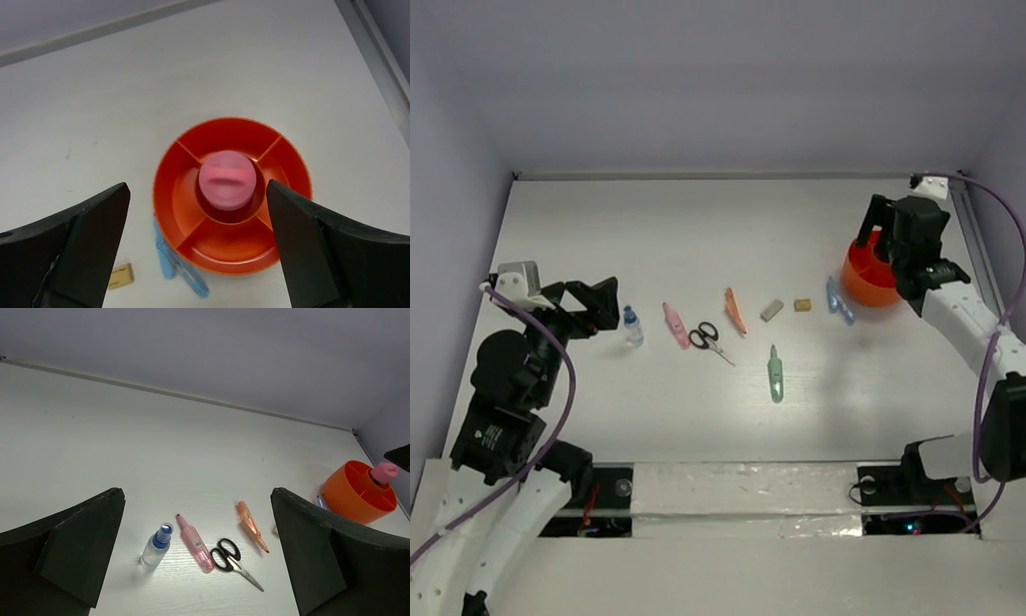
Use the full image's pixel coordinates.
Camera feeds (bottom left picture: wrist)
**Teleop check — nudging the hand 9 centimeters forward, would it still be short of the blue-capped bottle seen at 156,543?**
No

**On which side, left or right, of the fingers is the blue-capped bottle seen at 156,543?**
Left

